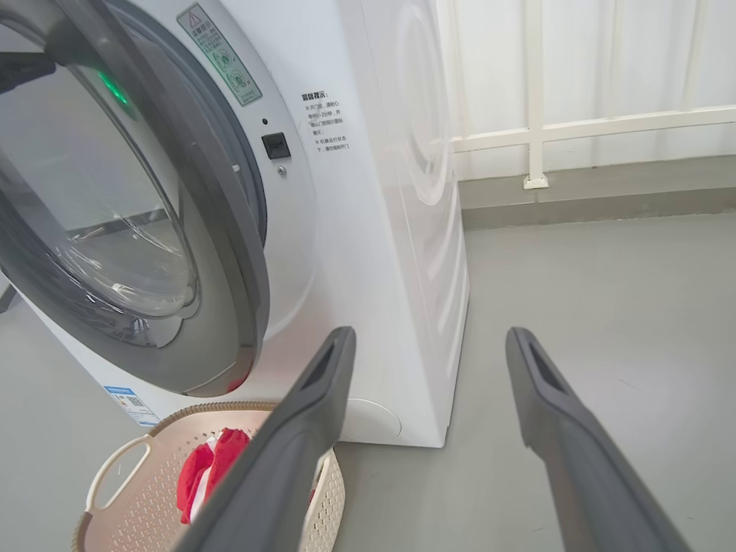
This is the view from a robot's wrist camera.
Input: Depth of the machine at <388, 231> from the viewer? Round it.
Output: 15 inches
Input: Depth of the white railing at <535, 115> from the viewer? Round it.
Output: 44 inches
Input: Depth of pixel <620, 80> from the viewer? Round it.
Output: 41 inches
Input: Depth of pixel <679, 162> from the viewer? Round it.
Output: 44 inches
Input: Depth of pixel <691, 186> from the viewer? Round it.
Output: 37 inches
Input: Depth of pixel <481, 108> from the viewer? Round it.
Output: 48 inches
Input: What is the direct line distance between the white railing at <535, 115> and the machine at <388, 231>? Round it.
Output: 39 inches
